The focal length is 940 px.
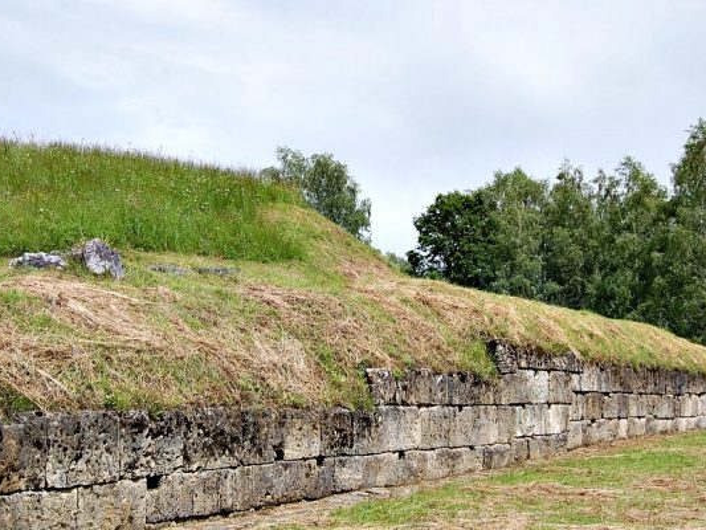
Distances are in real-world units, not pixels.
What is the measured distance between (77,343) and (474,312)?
768 cm

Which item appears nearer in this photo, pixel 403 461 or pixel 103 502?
pixel 103 502

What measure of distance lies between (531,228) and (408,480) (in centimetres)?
4324

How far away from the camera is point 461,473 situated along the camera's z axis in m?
13.3

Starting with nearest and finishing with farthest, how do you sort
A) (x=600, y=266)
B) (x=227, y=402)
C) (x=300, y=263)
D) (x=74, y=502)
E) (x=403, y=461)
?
(x=74, y=502), (x=227, y=402), (x=403, y=461), (x=300, y=263), (x=600, y=266)

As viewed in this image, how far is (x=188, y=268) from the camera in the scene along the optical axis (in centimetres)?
1709

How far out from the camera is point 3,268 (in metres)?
15.2

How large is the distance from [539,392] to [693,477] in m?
3.21

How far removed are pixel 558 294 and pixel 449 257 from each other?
840cm

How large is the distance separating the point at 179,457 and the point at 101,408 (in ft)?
3.33

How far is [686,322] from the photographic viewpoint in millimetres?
41955

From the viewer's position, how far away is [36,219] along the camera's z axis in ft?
59.4

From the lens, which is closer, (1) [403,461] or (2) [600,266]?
(1) [403,461]

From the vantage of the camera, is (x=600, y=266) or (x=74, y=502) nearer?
(x=74, y=502)

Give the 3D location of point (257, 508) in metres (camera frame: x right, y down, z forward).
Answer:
(-1.02, 2.59, 10.00)

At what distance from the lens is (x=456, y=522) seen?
9.24 m

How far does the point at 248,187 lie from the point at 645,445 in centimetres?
1210

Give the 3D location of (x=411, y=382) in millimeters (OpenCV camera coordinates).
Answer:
(762, 1537, 12356)

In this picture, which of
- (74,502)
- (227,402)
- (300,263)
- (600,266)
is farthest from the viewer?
(600,266)

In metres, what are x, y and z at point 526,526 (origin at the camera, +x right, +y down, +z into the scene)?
(1.65, 2.49, 9.00)

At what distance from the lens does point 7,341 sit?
877 centimetres

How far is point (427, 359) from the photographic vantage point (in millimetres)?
13013

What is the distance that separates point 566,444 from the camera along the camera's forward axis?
16.3m
